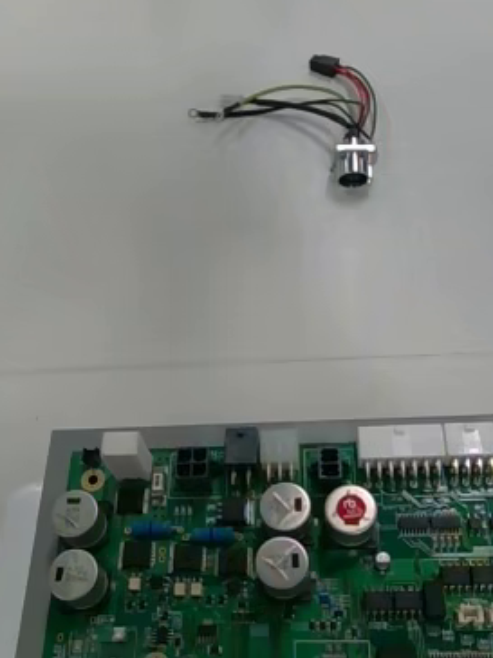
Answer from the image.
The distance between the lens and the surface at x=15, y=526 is 41 cm.
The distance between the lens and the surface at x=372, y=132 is 59 cm.
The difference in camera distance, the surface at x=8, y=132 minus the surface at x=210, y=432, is 36 cm.
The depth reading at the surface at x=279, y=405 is 44 cm.
